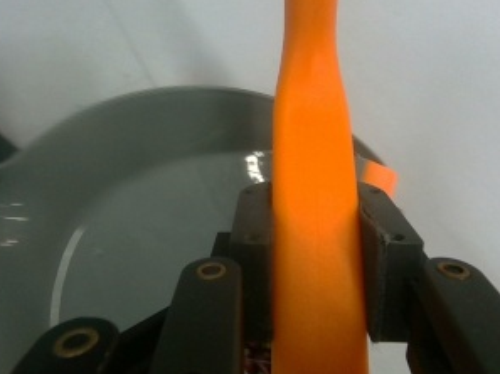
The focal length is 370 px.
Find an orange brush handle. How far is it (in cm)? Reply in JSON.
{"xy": [319, 300], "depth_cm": 8.2}
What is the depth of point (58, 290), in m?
0.16
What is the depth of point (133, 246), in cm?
16.9
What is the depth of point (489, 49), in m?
0.21
